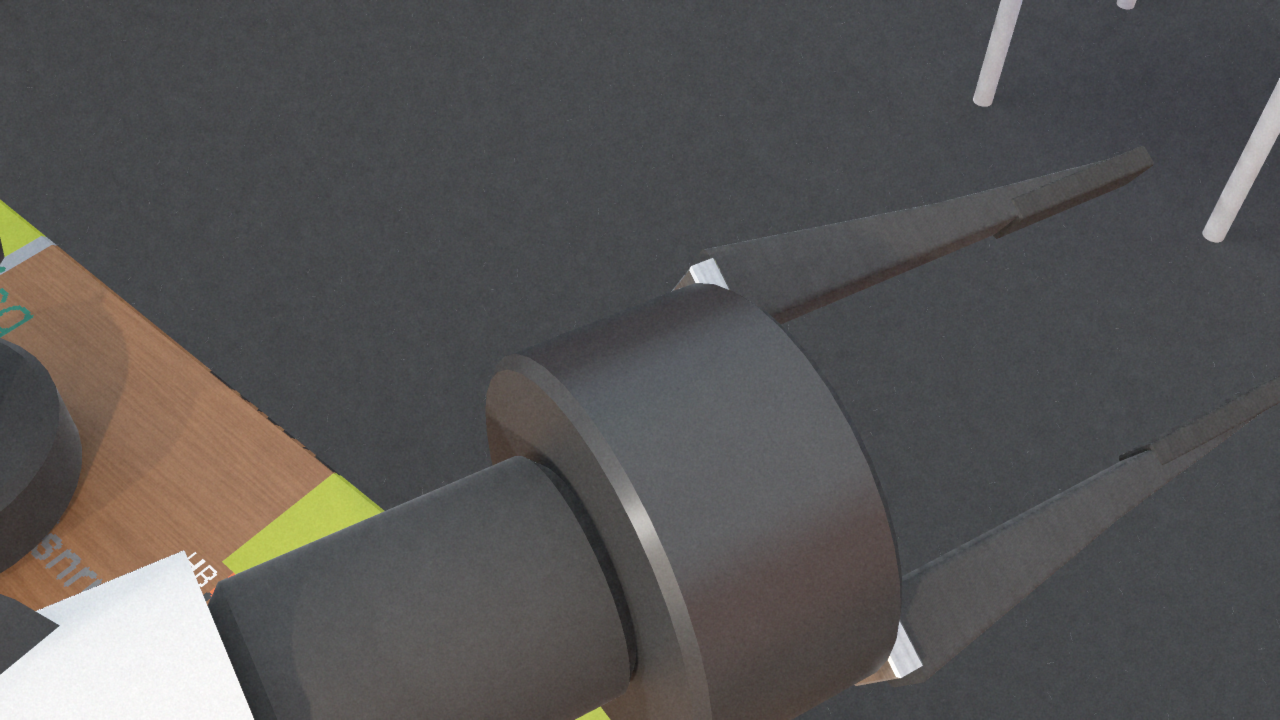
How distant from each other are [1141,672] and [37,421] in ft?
3.65

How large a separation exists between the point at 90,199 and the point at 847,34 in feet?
3.69

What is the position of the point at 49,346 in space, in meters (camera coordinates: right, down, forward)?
(-0.244, -0.006, 0.520)

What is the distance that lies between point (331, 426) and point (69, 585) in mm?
988

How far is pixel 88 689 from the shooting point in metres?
0.18

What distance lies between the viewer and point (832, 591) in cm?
20.4

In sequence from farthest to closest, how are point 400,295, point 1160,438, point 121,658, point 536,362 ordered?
point 400,295
point 1160,438
point 536,362
point 121,658

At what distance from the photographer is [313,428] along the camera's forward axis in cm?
142.2

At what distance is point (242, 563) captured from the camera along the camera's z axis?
0.46 meters

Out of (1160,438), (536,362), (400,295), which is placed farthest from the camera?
(400,295)

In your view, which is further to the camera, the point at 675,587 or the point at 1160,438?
the point at 1160,438

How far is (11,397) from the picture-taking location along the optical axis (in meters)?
0.46

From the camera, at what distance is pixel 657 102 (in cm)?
182.7

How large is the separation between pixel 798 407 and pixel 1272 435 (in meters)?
1.44

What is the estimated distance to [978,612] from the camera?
239mm

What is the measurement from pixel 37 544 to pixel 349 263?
1166 mm

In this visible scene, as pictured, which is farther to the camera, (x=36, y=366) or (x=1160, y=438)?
(x=36, y=366)

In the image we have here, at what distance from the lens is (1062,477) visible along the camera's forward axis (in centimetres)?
140.8

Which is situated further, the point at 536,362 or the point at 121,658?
the point at 536,362

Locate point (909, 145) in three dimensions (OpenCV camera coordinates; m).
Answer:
(0.381, -0.303, 1.780)

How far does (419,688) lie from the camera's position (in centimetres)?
19.4

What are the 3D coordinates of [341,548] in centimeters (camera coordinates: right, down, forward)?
(-4.9, 3.1, 20.5)

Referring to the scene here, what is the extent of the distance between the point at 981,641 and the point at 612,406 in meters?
1.16
